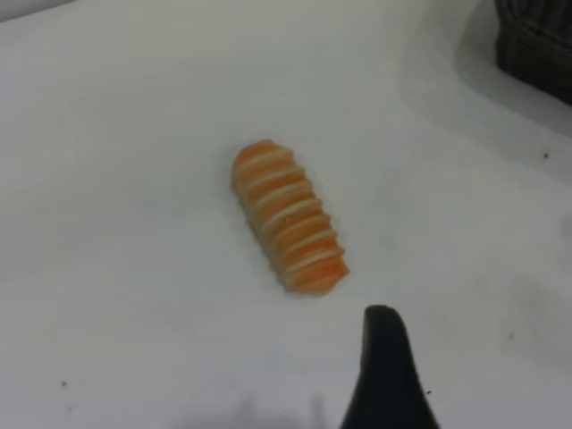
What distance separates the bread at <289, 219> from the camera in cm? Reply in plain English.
The bread at <289, 219> lies at roughly 45.9 centimetres from the camera.
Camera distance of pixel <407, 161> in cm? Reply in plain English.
From where the picture was taken, pixel <407, 161> is about 52.8 centimetres away.
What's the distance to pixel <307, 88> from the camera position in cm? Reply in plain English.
Pixel <307, 88> lies at roughly 55.0 centimetres from the camera.
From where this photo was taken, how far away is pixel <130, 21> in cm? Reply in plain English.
Along the camera's viewing axis, pixel <130, 21> is 56.5 centimetres out.
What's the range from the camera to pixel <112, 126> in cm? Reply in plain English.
In this image, the depth of pixel <112, 126> is roughly 52.6 centimetres.
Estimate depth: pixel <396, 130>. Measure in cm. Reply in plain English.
Pixel <396, 130> sits 53.8 centimetres from the camera.
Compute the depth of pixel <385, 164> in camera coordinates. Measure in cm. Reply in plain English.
From the viewpoint of this photo, pixel <385, 164> is 52.6 centimetres away.
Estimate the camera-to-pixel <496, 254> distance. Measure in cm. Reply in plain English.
Pixel <496, 254> appears at a camera distance of 50.2 centimetres.
